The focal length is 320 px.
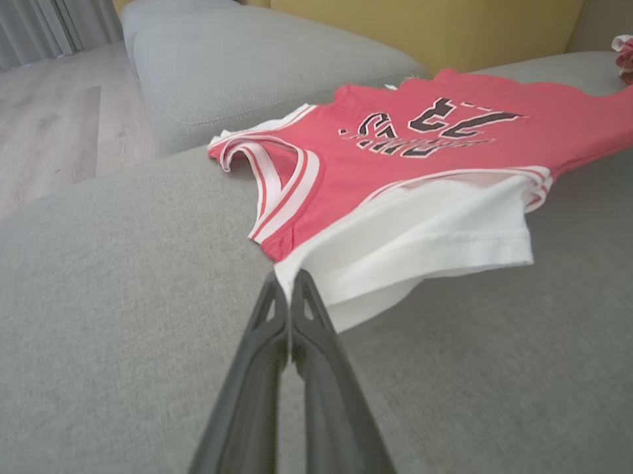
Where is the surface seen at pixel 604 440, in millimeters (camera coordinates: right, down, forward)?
(145, 102, 161)

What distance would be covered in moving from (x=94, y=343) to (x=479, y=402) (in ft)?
0.760

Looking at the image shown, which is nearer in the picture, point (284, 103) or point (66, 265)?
point (66, 265)

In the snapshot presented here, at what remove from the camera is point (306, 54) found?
68.1 centimetres

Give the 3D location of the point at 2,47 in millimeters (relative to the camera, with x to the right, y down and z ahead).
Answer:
(-2640, -1620, 2439)

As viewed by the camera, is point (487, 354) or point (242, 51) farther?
point (242, 51)

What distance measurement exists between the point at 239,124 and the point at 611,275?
52.3 cm

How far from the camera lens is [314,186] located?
0.852 ft

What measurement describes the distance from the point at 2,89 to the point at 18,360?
2.986 m

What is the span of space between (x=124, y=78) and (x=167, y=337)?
2340 mm

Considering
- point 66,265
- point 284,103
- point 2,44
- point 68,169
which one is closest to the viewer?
point 66,265

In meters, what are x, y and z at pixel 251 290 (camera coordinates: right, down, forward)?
(-0.044, 0.037, 0.216)

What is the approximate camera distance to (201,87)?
603mm

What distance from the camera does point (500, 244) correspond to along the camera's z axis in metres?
0.142

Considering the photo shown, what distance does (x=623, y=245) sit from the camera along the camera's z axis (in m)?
0.238

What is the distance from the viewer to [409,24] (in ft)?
2.469

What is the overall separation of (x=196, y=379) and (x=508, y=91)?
0.417 metres

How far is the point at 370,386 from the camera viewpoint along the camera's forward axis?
0.175 m

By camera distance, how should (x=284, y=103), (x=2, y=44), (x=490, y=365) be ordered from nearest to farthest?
1. (x=490, y=365)
2. (x=284, y=103)
3. (x=2, y=44)

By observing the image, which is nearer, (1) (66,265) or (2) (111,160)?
(1) (66,265)

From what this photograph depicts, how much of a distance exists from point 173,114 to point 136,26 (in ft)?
3.758

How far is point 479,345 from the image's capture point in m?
0.190

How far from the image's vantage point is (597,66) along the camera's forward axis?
1.692 ft
